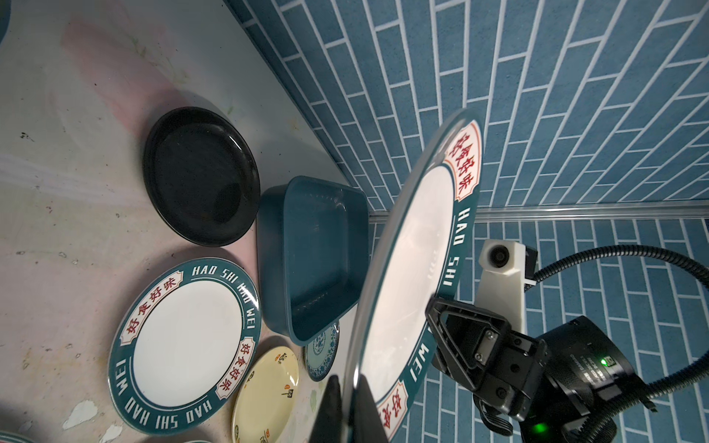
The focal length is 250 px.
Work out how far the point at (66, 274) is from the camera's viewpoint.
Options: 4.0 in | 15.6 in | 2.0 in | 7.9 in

7.9 in

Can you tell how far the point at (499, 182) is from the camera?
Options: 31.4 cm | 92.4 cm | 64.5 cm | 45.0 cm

64.5 cm

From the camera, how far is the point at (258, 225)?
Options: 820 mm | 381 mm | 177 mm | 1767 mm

381 mm

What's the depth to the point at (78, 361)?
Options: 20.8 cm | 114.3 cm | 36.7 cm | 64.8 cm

20.8 cm

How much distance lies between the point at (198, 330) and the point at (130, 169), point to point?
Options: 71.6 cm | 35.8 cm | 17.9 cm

17.9 cm

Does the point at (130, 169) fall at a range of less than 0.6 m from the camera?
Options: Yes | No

Yes

